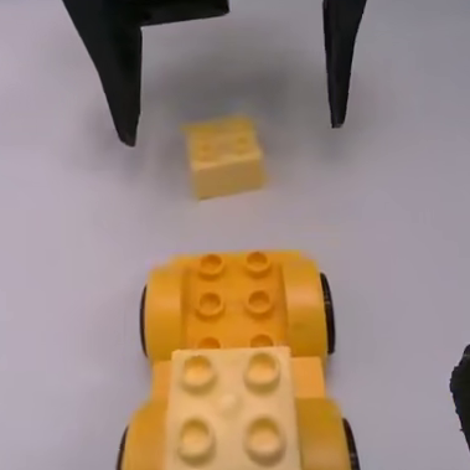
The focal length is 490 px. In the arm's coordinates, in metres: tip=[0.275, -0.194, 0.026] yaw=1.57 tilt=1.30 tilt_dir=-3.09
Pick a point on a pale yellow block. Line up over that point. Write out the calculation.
Pale yellow block: pixel (231, 407)
Going straight down, the gripper lands at: (237, 431)
Offset right in the image ≈ -0.001 m
Offset up in the image ≈ 0.006 m
Image right, in the arm's axes = (cos(yaw), sin(yaw)) = (cos(1.57), sin(1.57)) = (0.001, 1.000)
Image up, in the arm's axes = (-sin(yaw), cos(yaw)) = (-1.000, 0.001)
Move = offset right * image right + offset up * image up = -0.001 * (0.001, 1.000) + 0.006 * (-1.000, 0.001) = (-0.006, -0.001) m
Goal = tip + move = (0.275, -0.194) + (-0.006, -0.001) = (0.269, -0.195) m
Length of the move = sqrt((-0.006)^2 + (-0.001)^2) = 0.006 m
Already lined up (within 0.02 m)? 0.006 < 0.02, so yes
